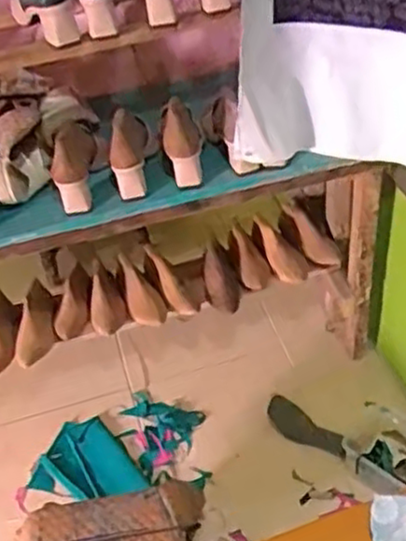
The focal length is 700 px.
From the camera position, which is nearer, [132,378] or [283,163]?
[283,163]

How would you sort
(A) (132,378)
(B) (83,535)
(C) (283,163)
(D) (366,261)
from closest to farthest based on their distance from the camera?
(B) (83,535)
(C) (283,163)
(D) (366,261)
(A) (132,378)

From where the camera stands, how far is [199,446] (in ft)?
5.266

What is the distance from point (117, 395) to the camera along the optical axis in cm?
179.9

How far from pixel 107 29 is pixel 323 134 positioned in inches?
16.38

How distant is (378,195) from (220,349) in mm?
608

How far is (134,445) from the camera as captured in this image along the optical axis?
163.4cm

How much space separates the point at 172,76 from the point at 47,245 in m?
0.645

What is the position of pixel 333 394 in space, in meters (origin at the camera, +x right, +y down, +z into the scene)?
(0.348, 0.329, 1.827)

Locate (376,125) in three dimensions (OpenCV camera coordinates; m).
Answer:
(0.310, -0.256, 1.268)

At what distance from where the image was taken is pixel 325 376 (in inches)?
71.84

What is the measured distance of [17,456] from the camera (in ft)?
5.479

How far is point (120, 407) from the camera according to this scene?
5.608 ft

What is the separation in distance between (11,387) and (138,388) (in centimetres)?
32.6

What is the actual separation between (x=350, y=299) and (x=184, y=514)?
67.4cm

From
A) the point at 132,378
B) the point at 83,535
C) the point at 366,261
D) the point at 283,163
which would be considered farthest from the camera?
the point at 132,378

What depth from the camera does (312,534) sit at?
0.646 metres

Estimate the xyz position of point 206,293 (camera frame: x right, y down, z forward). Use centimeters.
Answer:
(0.9, 5.4, 160.9)

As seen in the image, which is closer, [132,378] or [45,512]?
[45,512]

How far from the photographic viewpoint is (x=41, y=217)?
1.272 m

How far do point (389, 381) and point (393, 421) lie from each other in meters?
0.311

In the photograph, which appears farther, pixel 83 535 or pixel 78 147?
pixel 78 147

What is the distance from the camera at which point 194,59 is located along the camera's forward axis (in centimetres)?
172.1
